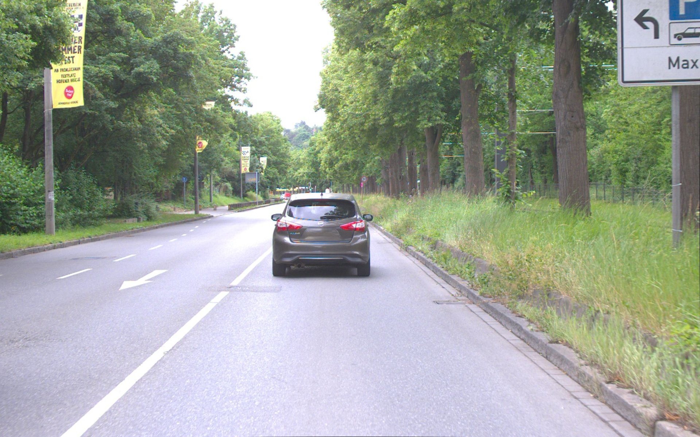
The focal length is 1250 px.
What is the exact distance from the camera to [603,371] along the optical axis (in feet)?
30.7

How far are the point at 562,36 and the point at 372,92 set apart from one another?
3648 cm

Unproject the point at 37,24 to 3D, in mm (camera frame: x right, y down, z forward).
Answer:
(-7641, -4635, 30786)

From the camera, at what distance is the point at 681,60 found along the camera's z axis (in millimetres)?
12579

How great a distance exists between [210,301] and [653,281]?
841cm

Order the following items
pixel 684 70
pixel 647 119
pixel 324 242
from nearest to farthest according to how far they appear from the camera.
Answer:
pixel 684 70 → pixel 324 242 → pixel 647 119

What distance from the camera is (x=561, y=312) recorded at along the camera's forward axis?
12.1 metres

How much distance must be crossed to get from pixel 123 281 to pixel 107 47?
2595 centimetres

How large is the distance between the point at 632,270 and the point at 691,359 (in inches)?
170

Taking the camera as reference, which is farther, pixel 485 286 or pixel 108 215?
pixel 108 215

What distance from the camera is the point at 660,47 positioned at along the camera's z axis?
12.6m

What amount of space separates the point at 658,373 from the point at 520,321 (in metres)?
5.61

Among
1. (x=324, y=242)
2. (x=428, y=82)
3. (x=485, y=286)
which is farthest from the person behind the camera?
(x=428, y=82)

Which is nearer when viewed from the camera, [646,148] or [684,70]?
[684,70]

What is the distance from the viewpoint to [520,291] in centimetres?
1480

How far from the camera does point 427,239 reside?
107 ft

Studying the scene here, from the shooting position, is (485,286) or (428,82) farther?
(428,82)

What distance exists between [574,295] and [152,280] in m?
9.50

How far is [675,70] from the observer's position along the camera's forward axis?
1259 centimetres

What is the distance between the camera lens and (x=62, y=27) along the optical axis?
32.1 meters

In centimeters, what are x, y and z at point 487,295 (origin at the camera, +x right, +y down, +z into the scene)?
(190, 110, 1697)

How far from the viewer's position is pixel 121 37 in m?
48.1

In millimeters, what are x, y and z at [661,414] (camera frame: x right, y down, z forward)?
(1937, 1235, 7722)
